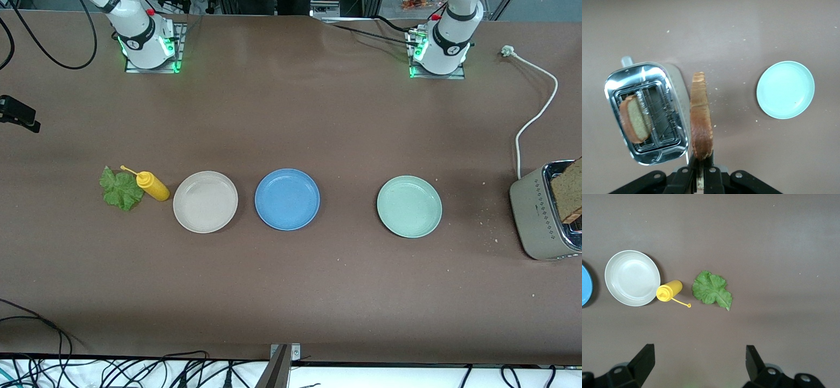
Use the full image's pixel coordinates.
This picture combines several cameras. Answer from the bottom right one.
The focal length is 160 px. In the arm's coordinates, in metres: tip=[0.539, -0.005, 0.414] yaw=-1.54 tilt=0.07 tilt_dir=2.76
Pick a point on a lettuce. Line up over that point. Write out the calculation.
Lettuce: at (711, 289)
Spot straight below the gripper: (711, 288)
Gap right in the image ~ 0.004 m
Gap up in the image ~ -0.002 m
Image right, in the arm's axes = (cos(yaw), sin(yaw)) = (cos(-1.54), sin(-1.54)) = (0.031, -1.000)
Image up, in the arm's axes = (-sin(yaw), cos(yaw)) = (1.000, 0.031)
Move = gap right * image right + gap up * image up = 0.004 * (0.031, -1.000) + (-0.002) * (1.000, 0.031) = (-0.002, -0.004) m
New position = tip + move = (0.539, -0.005) + (-0.002, -0.004) = (0.537, -0.009) m
Distance to move = sqrt((-0.002)**2 + (-0.004)**2) = 0.004 m
Lined up already (within 0.02 m)? 0.004 < 0.02, so yes
